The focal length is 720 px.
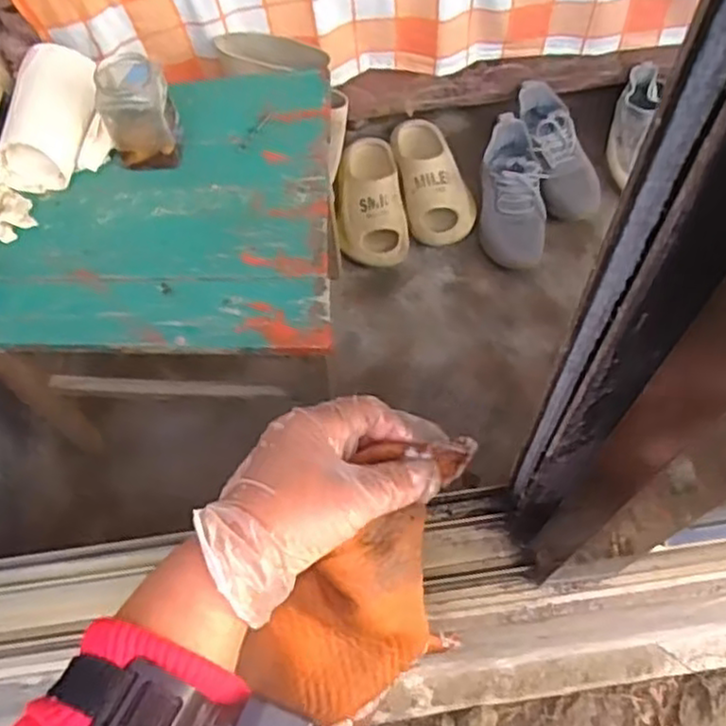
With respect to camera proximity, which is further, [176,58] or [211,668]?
[176,58]

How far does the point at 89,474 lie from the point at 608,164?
96.0cm

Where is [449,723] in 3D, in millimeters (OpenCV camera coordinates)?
(130, 544, 1083)

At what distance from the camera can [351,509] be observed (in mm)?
346

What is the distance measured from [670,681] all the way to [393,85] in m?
1.076

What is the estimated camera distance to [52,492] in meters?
1.131

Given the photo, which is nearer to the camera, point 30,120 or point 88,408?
point 30,120

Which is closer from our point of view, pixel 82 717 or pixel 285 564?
pixel 82 717

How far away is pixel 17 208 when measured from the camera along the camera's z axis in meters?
0.801

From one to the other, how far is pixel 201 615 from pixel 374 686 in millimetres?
152

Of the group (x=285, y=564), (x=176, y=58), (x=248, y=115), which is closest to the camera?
(x=285, y=564)

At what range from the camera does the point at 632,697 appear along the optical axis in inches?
42.57

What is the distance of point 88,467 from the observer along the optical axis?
45.48 inches

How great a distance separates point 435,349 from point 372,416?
0.788 meters

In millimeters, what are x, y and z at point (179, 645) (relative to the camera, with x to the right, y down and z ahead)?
(-77, 118, 301)

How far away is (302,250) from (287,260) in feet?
0.066

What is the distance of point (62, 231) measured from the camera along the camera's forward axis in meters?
0.810

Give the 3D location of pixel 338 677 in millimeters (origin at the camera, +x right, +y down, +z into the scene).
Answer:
(-14, 181, 413)

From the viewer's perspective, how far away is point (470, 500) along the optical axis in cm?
47.1

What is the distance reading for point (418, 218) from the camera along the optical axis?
126.6cm

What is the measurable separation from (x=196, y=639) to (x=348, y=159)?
1.137m

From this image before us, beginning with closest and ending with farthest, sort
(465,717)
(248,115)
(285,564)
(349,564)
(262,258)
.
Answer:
1. (285,564)
2. (349,564)
3. (262,258)
4. (248,115)
5. (465,717)

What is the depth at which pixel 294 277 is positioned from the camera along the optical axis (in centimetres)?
76.1
